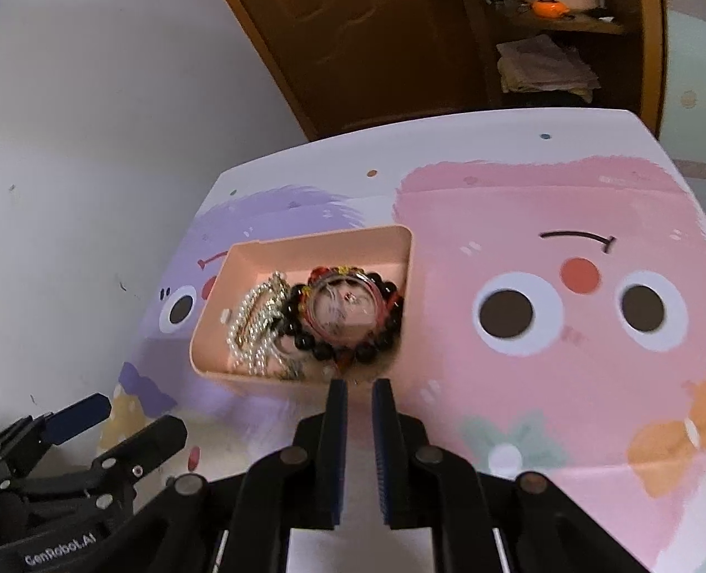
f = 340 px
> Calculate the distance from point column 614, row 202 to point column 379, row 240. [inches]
9.0 in
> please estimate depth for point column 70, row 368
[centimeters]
57.6 cm
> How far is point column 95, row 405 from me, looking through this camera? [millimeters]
169 mm
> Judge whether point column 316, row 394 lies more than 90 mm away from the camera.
yes
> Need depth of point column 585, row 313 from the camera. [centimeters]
20.2 cm
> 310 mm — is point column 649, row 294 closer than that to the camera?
yes
